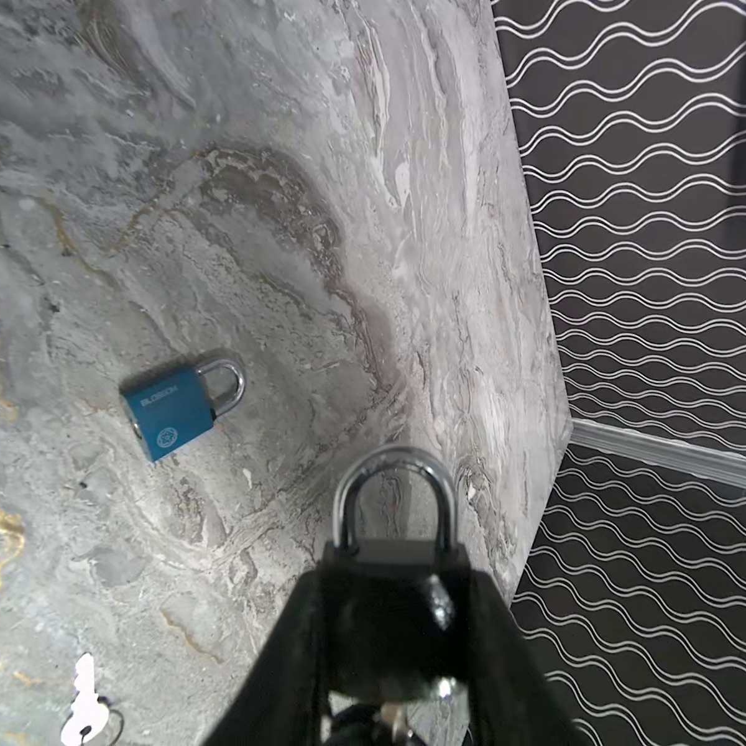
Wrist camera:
Pulled directly away from the camera, would the blue padlock at 174,413 lead the way ahead of the dark padlock at 393,584?
=> yes
After mirroring the image left-to-right, is the blue padlock at 174,413 on the right or left side?
=> right
Which way, right or left, should the robot turn its wrist to bring the blue padlock at 174,413 to the middle of the picture?
=> left
Sorting the blue padlock at 174,413 and the dark padlock at 393,584 by pixel row counted from the top, largest first, which ends up first in the list: the blue padlock at 174,413 or the dark padlock at 393,584?
=> the dark padlock
A caption banner slides in from one edge of the photo. From which edge, bottom or top, must it come to cover the dark padlock at 393,584 before the blue padlock at 174,413?
=> bottom
